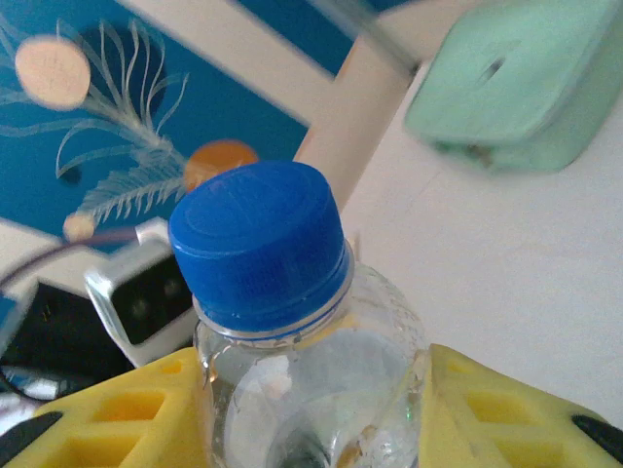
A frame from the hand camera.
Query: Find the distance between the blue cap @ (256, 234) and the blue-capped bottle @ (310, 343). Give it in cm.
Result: 2.5 cm
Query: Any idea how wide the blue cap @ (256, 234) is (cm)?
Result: 3.3 cm
